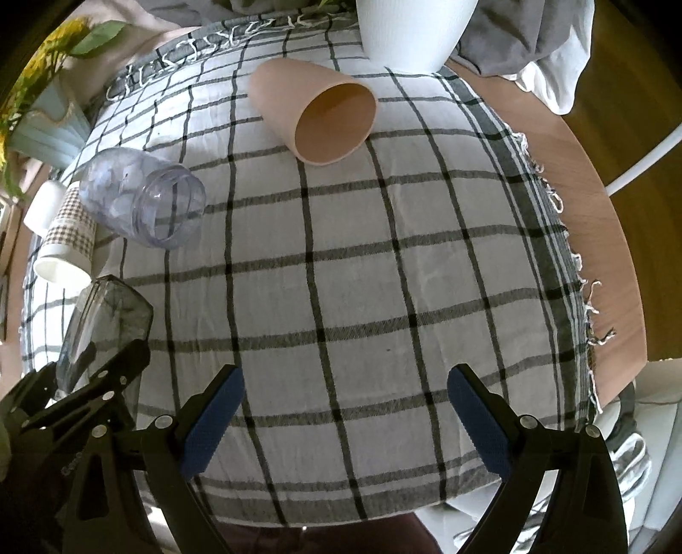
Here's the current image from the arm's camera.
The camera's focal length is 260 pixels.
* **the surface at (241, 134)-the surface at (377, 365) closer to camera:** The surface at (377, 365).
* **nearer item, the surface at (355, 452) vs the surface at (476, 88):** The surface at (355, 452).
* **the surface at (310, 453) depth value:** 6 inches.
